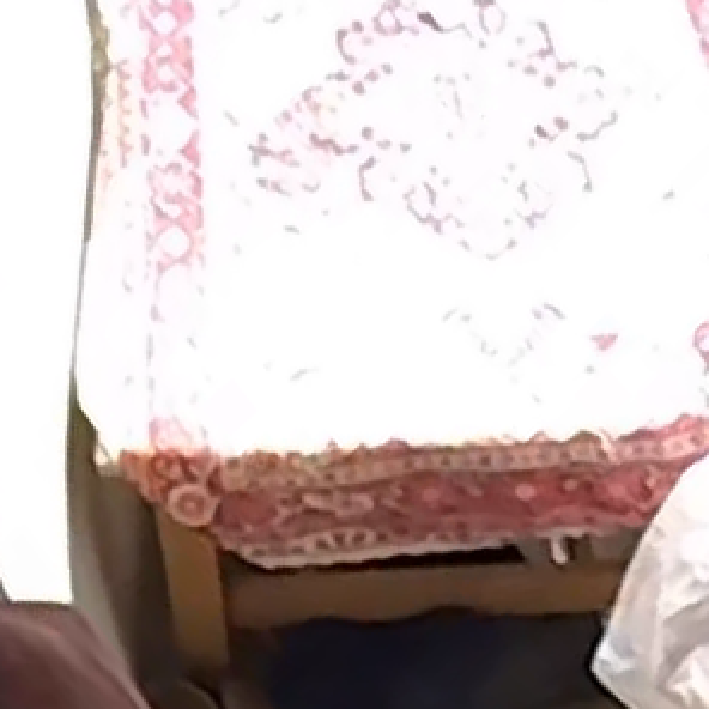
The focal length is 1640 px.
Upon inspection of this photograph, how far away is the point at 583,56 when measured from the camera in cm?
148.8

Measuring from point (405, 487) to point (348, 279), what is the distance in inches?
7.62

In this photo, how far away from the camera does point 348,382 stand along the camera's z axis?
4.076 ft

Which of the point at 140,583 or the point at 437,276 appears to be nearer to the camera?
the point at 437,276

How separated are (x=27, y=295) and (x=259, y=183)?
0.898 ft

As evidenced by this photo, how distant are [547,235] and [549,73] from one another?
0.20 metres

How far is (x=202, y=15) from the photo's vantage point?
60.42 inches

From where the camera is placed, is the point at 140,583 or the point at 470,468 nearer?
the point at 470,468

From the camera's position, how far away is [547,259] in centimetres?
133.0

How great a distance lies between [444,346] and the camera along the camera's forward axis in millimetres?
1277

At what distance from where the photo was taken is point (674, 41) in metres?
1.50

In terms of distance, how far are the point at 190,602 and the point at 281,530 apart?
0.20 meters

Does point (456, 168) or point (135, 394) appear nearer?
point (135, 394)

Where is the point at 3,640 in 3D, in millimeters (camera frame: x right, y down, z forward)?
(-77, 63, 362)

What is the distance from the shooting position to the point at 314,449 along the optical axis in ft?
3.93

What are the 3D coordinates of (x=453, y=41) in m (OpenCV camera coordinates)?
(0.092, -0.289, 1.517)

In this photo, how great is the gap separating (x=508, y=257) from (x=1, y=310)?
480mm

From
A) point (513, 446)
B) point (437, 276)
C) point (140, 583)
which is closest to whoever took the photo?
point (513, 446)

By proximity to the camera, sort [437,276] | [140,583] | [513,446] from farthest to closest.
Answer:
[140,583] > [437,276] > [513,446]

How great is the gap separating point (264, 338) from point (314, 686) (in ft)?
1.40

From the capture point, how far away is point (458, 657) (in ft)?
5.11

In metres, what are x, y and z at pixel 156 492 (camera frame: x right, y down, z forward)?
(-0.146, 0.102, 1.212)

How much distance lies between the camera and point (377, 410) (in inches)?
48.09
